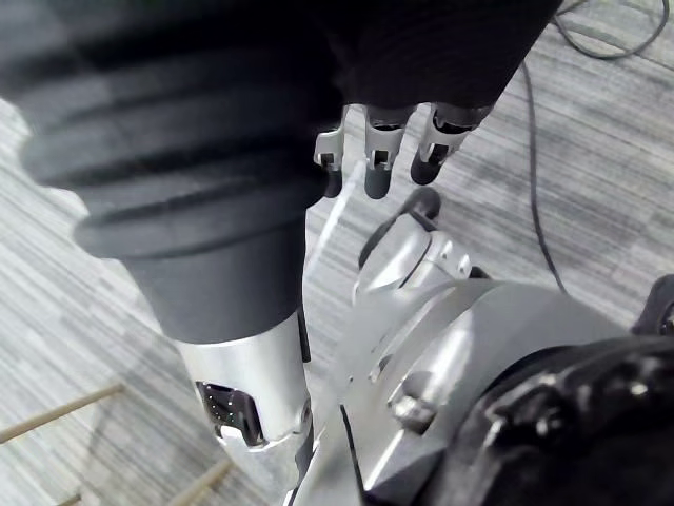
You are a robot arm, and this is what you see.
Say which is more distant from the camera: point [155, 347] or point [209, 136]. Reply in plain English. Point [155, 347] is more distant.
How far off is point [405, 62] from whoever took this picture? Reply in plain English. It's about 0.08 meters away.
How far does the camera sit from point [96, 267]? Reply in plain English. That's 0.83 meters.
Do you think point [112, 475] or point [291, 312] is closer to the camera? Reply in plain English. Closer: point [291, 312]
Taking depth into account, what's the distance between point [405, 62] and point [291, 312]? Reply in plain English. Roughly 0.06 meters.
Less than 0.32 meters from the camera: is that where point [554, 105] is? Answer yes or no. no
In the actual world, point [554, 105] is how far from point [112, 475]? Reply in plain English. I'd say 1.28 meters.
